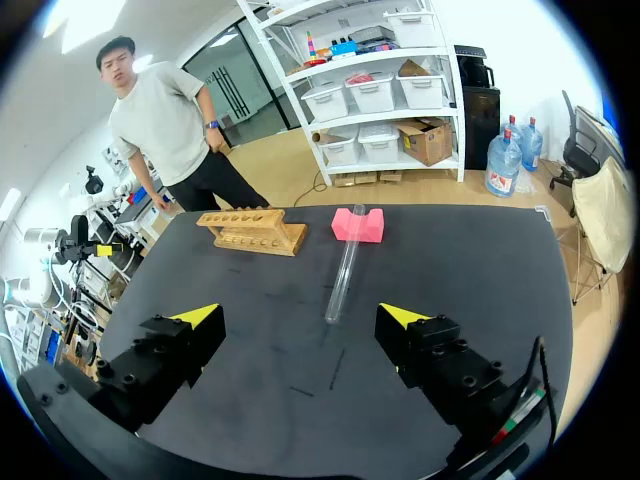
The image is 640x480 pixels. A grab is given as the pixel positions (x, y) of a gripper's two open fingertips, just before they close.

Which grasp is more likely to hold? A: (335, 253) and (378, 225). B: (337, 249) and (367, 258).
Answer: B

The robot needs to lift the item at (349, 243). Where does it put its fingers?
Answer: [[333, 237], [384, 241]]

